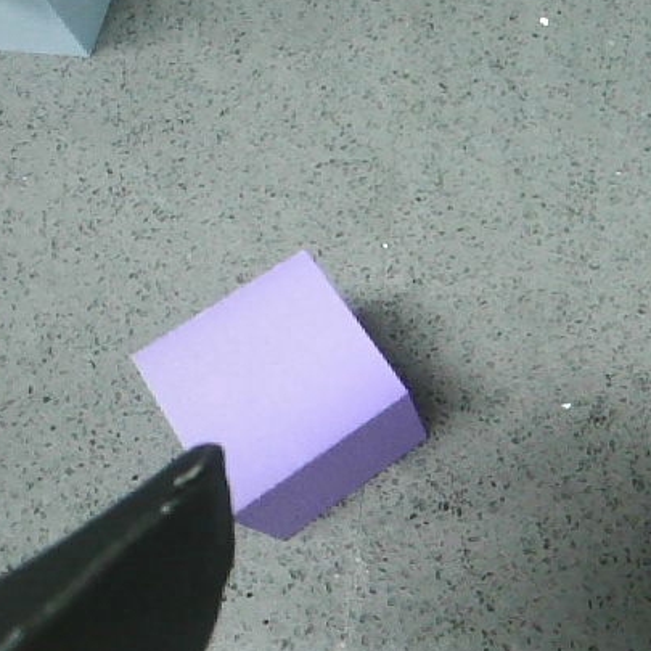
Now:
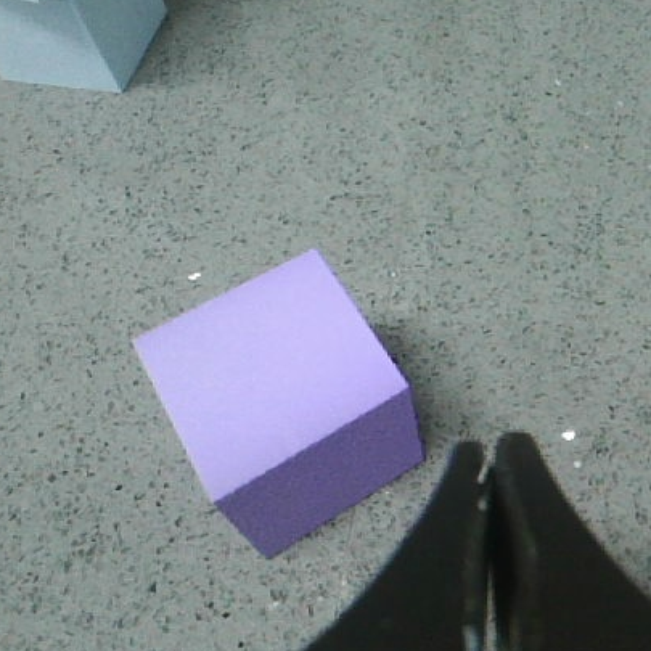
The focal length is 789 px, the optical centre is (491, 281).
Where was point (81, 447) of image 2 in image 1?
[93, 439]
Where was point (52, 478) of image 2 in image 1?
[69, 471]
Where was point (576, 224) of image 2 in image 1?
[568, 183]
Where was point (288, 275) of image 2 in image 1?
[280, 279]
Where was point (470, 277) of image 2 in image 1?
[463, 245]
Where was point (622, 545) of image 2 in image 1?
[621, 511]
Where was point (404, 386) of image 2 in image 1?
[403, 392]
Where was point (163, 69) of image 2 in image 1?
[129, 27]
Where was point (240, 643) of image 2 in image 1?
[265, 621]
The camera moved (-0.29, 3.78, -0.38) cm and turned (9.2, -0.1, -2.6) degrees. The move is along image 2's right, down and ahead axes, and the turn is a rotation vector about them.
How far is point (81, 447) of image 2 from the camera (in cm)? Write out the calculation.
Same point in image 1: (93, 439)
Lens distortion: small
With the camera's turn undone = (93, 439) rotated by (-9.2, 0.1, 2.6) degrees = (67, 557)
Shift in y = 557 - 447 = 110 px
Pixels from centre = 557 - 281 = 276 px
Depth = (focal length * move down - pixels from centre * move ahead) / shift = (789 * 3.78 - 276 * (-0.38)) / 110 = (2982.42 - (-104.88)) / 110 = 3087.3 / 110 = 28.1 cm
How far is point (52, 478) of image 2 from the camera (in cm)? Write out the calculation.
Same point in image 1: (69, 471)
Lens distortion: small
With the camera's turn undone = (69, 471) rotated by (-9.2, 0.1, 2.6) degrees = (37, 590)
Shift in y = 590 - 478 = 112 px
Pixels from centre = 590 - 281 = 309 px
Depth = (focal length * move down - pixels from centre * move ahead) / shift = (789 * 3.78 - 309 * (-0.38)) / 112 = (2982.42 - (-117.42)) / 112 = 3099.84 / 112 = 27.7 cm
